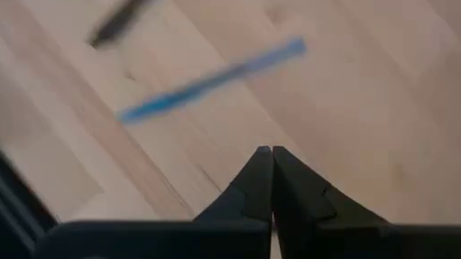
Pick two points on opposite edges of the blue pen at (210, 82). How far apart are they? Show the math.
True size ≈ 15.2 cm
Edge pixels: (122, 120), (304, 43)
Size in the image = sqrt((304 - 122)^2 + (120 - 43)^2) = 198 px
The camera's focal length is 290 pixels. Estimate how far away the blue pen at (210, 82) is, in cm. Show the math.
Distance = focal length * true size / size in the image = 290 * 15.2 / 198 = 22.3 cm
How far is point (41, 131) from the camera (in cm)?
23.6
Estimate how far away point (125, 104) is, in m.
0.229
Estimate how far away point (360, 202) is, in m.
0.213
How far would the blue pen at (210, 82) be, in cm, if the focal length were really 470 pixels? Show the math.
Distance = focal length * true size / size in the image = 470 * 15.2 / 198 = 36.1 cm
